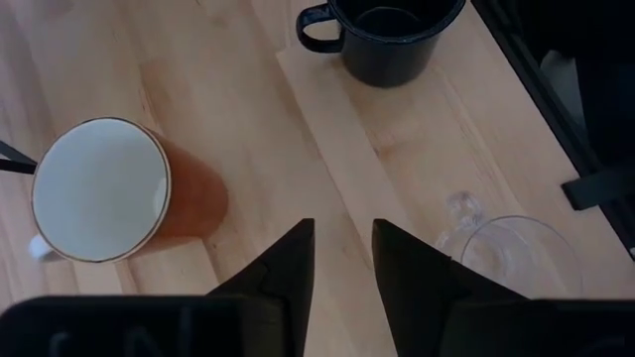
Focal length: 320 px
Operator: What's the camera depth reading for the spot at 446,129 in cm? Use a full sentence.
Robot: The distance between the camera and the spot at 446,129 comes out to 30 centimeters.
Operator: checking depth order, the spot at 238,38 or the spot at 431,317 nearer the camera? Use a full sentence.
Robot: Between the spot at 238,38 and the spot at 431,317, the one more in the foreground is the spot at 431,317.
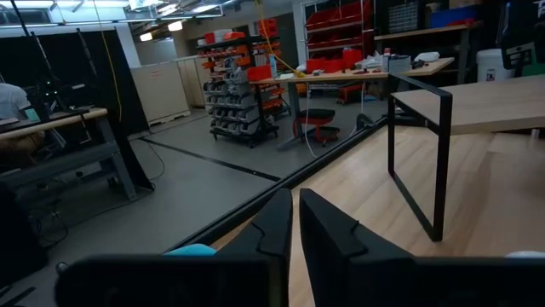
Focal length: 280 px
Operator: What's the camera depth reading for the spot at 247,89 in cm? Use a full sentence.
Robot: The distance between the camera and the spot at 247,89 comes out to 329 centimeters.
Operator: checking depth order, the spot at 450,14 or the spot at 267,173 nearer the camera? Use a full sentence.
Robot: Between the spot at 450,14 and the spot at 267,173, the one more in the foreground is the spot at 267,173.
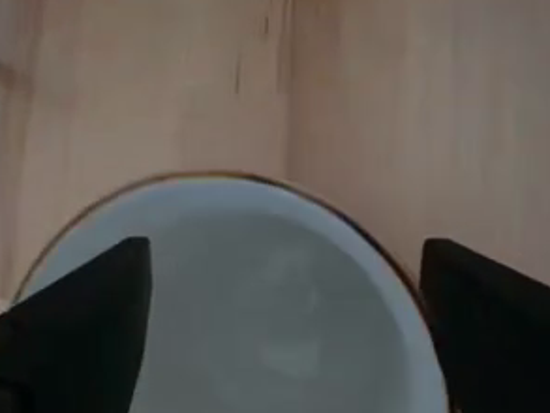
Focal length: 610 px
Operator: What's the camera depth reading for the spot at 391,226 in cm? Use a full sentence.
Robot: The distance between the camera and the spot at 391,226 comes out to 23 centimeters.
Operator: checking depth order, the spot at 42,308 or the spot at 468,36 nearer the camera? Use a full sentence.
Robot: Between the spot at 42,308 and the spot at 468,36, the one more in the foreground is the spot at 42,308.
